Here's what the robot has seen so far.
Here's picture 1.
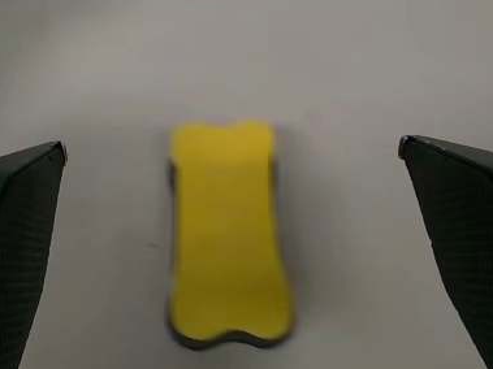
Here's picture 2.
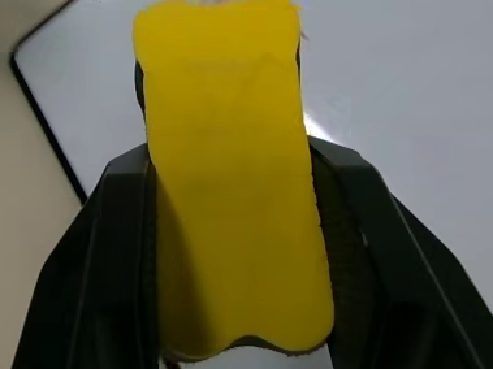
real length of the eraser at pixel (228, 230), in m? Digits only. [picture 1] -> 0.064
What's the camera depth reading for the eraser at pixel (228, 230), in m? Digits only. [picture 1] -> 0.152
